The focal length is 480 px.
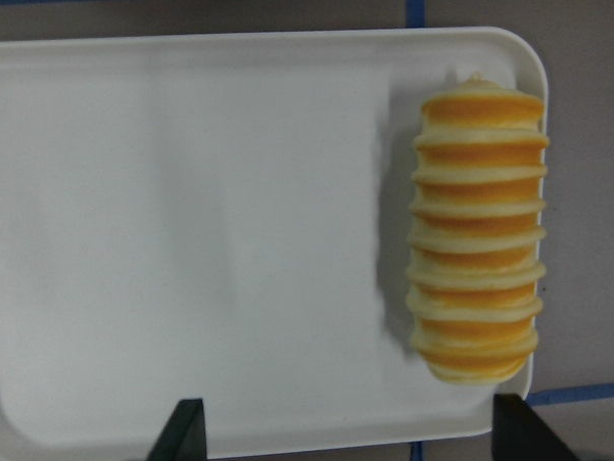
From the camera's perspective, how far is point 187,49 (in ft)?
0.750

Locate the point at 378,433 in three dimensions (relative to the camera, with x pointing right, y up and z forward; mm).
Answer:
(41, -116, 268)

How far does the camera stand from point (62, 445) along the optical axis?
259 mm

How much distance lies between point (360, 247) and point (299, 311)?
47mm

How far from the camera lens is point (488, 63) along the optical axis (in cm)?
23.7

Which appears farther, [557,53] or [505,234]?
[557,53]

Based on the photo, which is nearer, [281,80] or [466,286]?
[466,286]

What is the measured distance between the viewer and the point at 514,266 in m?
0.210

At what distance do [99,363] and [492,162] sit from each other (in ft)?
0.723

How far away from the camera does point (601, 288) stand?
263 mm

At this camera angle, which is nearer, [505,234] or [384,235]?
[505,234]

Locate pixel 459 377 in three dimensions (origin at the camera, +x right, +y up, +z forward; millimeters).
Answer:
(71, -69, 221)

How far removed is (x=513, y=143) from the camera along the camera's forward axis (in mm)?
203

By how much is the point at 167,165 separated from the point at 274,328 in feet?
0.333

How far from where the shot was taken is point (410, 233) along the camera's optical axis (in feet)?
0.746

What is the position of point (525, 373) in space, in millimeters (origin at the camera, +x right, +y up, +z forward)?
(123, -80, 265)

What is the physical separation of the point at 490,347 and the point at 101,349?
196mm

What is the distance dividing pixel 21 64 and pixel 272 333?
180mm

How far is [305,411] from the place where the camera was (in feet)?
0.867

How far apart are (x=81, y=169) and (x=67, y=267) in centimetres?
5.1

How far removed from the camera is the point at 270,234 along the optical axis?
24.6 cm
